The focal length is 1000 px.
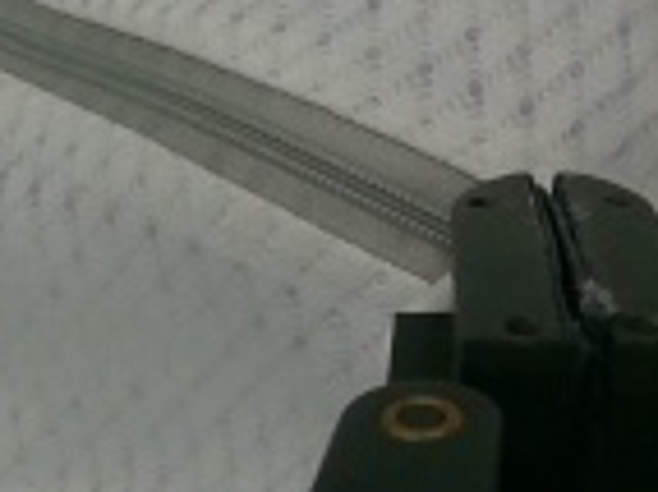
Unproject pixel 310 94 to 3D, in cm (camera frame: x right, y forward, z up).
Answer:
(-0.2, 12.4, 1.9)

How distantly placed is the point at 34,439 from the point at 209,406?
3.7cm

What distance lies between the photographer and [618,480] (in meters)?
0.076

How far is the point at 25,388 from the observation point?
0.159m

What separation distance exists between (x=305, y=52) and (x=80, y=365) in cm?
5.7

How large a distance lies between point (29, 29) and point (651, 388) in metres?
0.131

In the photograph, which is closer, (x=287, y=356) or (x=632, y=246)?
(x=632, y=246)

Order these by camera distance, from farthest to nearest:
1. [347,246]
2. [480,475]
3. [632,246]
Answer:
[347,246] → [632,246] → [480,475]

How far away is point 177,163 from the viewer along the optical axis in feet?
0.434

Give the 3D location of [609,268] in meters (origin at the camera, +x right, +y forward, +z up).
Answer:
(0.024, 0.085, -0.002)

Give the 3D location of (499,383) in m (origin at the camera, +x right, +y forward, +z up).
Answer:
(0.013, 0.078, -0.011)

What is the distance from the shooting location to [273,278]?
0.122 m

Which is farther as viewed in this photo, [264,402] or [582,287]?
[264,402]

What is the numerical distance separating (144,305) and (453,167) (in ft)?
0.156

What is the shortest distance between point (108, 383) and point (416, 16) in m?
0.068

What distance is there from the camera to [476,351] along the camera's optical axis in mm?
78

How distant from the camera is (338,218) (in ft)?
0.389

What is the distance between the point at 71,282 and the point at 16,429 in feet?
0.104

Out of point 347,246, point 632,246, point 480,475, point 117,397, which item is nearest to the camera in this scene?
point 480,475

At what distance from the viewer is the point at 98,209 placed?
5.42 inches

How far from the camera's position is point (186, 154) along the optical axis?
5.23 inches

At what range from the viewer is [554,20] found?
4.67 inches

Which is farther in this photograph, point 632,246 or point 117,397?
point 117,397
